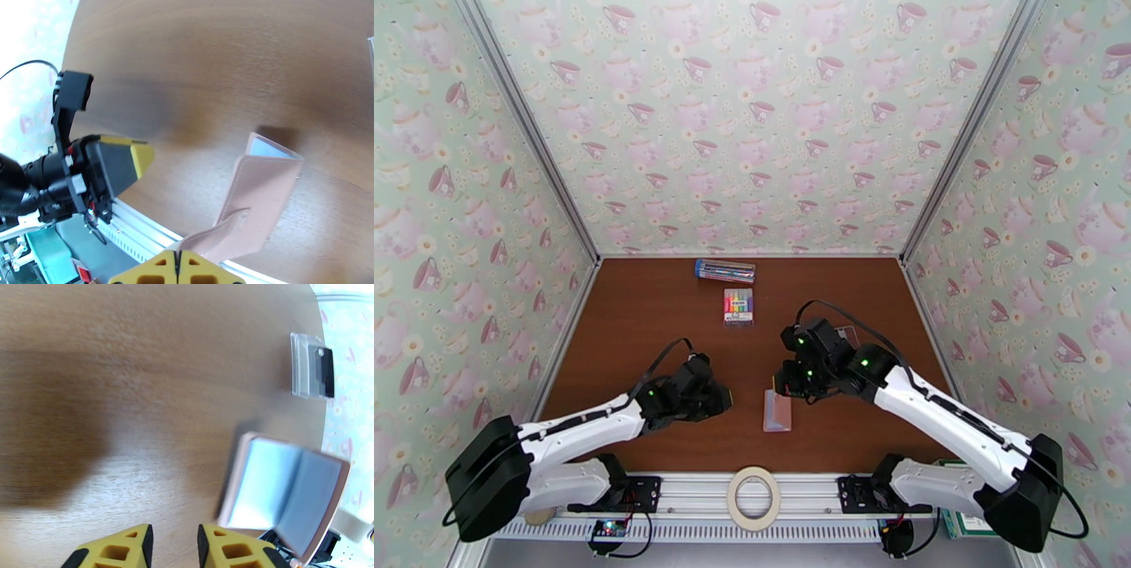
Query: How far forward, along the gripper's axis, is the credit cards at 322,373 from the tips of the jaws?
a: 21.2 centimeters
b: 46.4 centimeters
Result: a
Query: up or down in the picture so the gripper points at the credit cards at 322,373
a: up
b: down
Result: a
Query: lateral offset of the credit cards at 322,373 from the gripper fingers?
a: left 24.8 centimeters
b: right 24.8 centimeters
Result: b
